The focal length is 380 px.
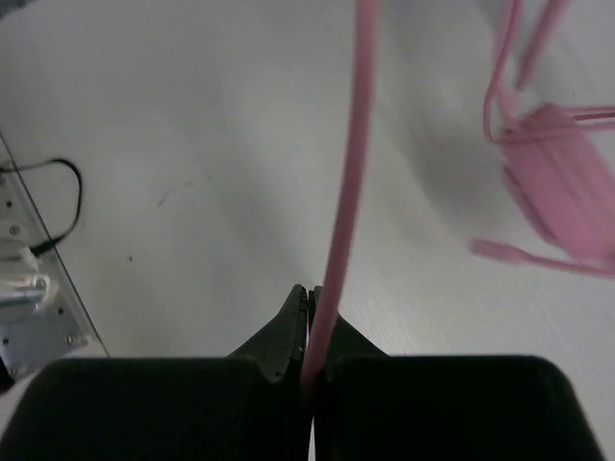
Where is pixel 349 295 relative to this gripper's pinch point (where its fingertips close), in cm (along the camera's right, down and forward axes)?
(3.8, 3.6, 21.5)

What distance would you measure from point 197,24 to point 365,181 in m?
0.240

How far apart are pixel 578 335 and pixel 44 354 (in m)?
0.503

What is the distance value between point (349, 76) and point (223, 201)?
178 millimetres

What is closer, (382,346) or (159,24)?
(382,346)

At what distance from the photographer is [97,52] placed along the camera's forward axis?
0.391m

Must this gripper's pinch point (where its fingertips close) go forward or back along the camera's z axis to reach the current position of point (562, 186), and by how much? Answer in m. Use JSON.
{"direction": "forward", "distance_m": 0.087}

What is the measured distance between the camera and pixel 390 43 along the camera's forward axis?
38.0 centimetres

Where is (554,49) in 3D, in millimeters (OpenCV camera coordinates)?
(243, -184, 374)

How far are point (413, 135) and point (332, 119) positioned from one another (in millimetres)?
82

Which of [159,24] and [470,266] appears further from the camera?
[159,24]

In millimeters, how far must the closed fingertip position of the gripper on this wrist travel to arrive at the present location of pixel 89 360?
117

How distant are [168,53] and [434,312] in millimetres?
374

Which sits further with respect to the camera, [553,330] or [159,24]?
[159,24]

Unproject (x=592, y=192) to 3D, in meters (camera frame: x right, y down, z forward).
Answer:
(0.172, -0.025, 0.229)

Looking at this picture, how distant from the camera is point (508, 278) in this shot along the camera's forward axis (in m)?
0.359

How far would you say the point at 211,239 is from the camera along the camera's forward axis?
1.221 ft

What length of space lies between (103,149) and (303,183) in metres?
0.208

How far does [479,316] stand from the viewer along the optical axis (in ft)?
1.174

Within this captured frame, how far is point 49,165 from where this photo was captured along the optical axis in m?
0.382

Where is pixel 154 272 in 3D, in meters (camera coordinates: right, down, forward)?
(-0.156, 0.039, 0.371)

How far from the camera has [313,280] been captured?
36.6 cm

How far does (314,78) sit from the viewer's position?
0.381 m

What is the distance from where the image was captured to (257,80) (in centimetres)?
38.3

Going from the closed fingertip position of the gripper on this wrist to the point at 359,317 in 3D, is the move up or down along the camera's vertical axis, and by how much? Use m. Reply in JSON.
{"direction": "down", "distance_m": 0.057}
